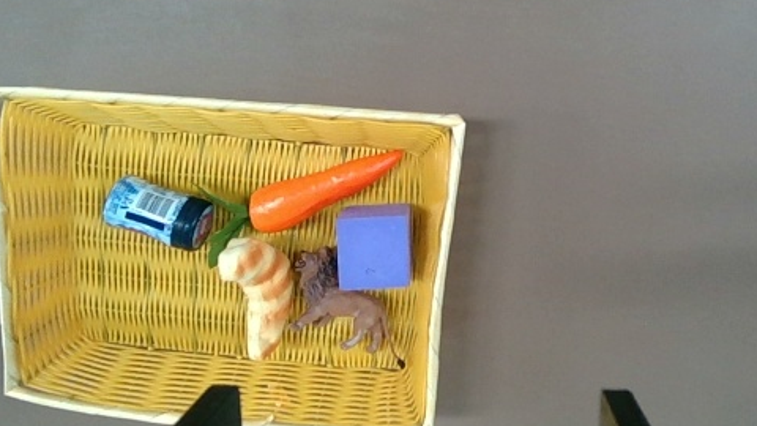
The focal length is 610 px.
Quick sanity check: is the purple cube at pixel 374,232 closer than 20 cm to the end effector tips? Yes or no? No
